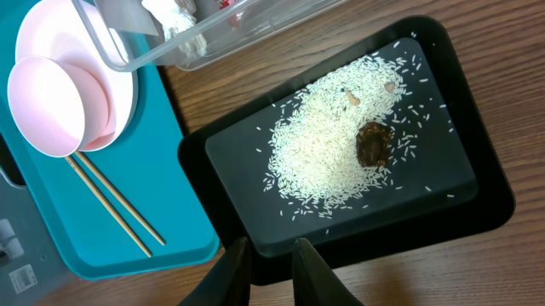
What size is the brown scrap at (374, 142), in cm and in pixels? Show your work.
True size ≈ 4.3 cm
Edge pixels: (374, 122), (374, 166)
Apparent size = 166 - 122 = 44 px
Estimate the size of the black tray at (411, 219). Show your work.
True size ≈ 26.9 cm
Edge pixels: (211, 220), (477, 112)
Apparent size = √((477 - 211)² + (220 - 112)²) = 287 px
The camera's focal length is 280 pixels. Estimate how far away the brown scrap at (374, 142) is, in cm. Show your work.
Distance from the camera = focal length · true size / apparent size = 280 · 4.3 / 44 = 27.4 cm
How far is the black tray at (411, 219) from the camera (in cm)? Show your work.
Distance from the camera = focal length · true size / apparent size = 280 · 26.9 / 287 = 26.2 cm
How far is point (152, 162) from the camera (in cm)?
35.9
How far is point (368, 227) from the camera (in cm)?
29.4
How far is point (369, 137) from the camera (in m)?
0.264
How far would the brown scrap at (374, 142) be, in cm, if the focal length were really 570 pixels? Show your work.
Distance from the camera = focal length · true size / apparent size = 570 · 4.3 / 44 = 55.7 cm
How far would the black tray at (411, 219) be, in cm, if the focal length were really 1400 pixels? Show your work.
Distance from the camera = focal length · true size / apparent size = 1400 · 26.9 / 287 = 131.2 cm
